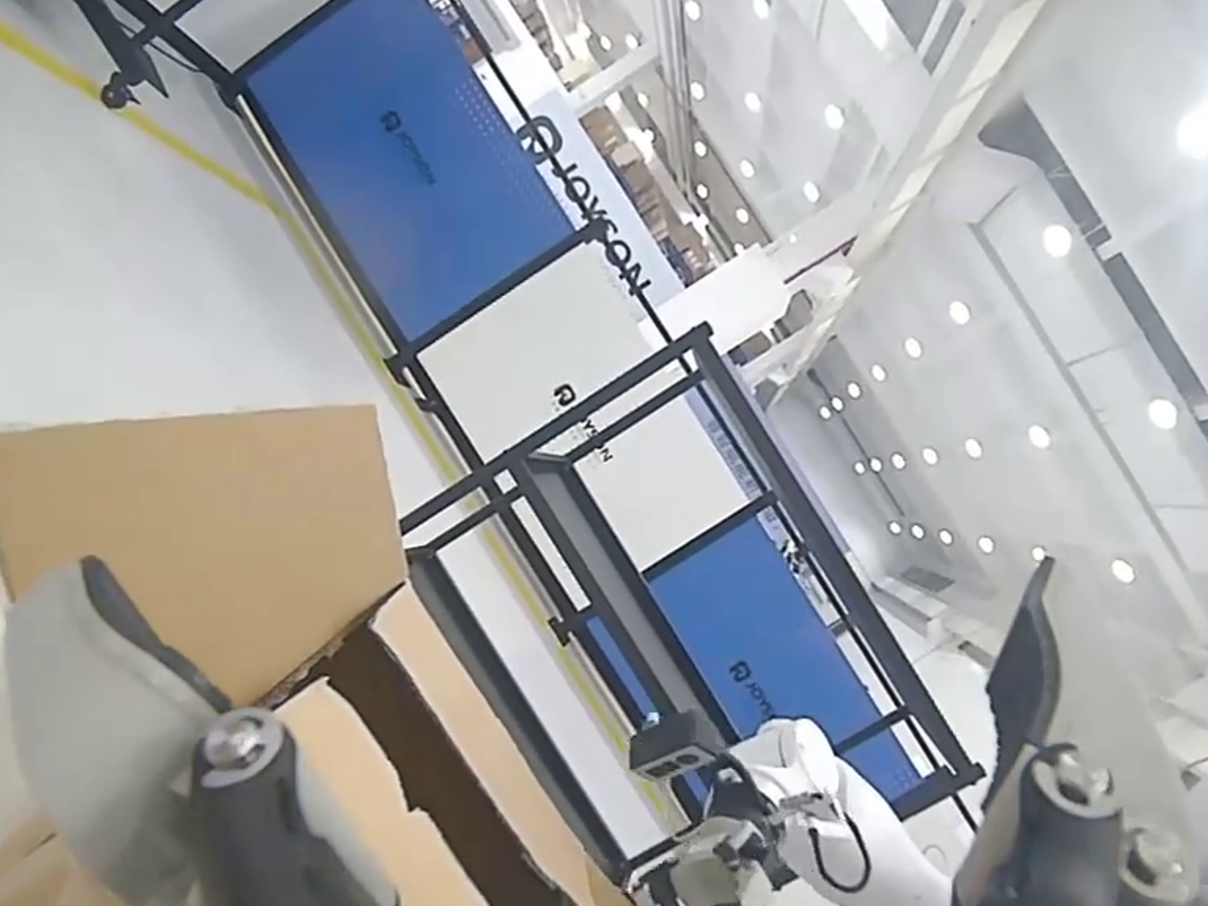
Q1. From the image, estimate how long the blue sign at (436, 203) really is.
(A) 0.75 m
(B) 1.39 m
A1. B

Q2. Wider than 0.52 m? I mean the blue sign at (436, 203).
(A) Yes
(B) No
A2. A

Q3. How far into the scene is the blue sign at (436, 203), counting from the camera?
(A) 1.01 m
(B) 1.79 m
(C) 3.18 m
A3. C

